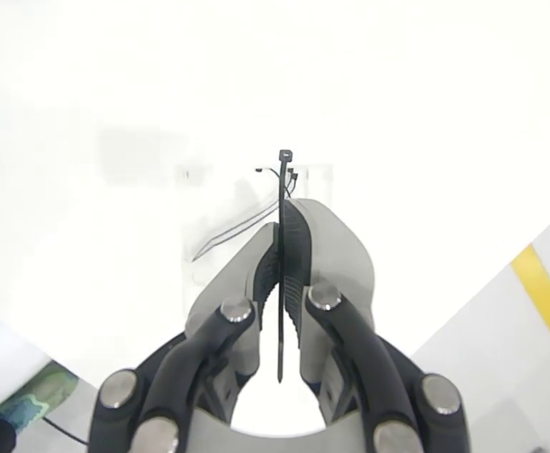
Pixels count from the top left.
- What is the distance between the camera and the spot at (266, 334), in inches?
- 10.0 inches
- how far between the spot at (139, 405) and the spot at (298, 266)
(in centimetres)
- 5.9 centimetres
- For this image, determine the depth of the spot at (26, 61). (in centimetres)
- 18.6 centimetres
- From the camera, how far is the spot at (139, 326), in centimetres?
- 23.2 centimetres
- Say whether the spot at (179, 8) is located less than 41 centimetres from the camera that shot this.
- yes
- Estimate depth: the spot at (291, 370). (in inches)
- 10.4 inches
